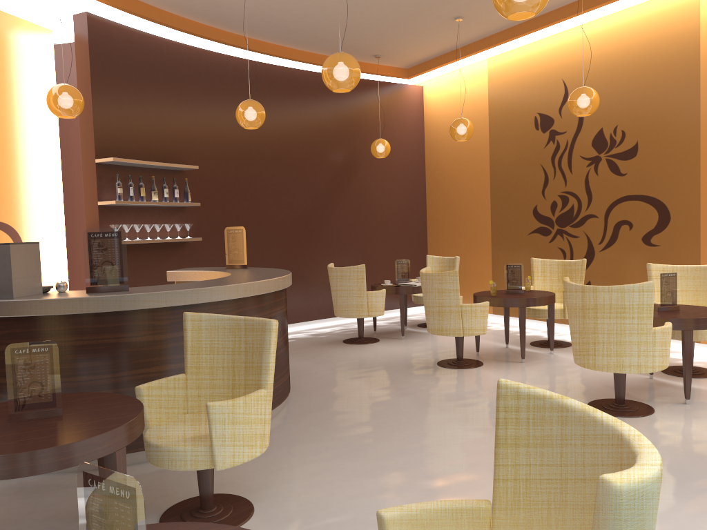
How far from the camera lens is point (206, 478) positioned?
312 cm

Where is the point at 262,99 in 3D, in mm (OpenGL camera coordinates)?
(-1260, 2304, -8494)

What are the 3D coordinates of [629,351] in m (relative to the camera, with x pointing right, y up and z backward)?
(1.96, -0.62, -4.36)

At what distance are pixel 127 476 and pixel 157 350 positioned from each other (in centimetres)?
291

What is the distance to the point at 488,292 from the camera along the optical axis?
22.6ft

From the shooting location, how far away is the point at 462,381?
18.6 ft

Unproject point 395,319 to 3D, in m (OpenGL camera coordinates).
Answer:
(0.67, -0.86, -9.70)

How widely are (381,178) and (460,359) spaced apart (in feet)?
14.0

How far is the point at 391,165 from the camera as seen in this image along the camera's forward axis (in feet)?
32.7

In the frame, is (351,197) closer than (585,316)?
No

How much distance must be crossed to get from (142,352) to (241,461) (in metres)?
1.30

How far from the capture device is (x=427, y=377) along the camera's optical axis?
5.88 metres

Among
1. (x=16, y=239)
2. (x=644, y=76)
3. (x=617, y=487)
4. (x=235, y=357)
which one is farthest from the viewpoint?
(x=644, y=76)

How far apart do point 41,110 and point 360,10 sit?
376 cm

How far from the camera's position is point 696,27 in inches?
251

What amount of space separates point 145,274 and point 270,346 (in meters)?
4.50

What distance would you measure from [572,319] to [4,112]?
5821 millimetres

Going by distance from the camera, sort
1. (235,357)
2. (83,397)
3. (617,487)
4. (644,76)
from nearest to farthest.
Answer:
(617,487) → (83,397) → (235,357) → (644,76)

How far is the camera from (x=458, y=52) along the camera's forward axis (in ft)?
29.0

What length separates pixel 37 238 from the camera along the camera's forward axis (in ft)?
21.8

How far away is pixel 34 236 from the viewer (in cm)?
661

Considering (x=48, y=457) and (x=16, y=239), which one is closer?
(x=48, y=457)
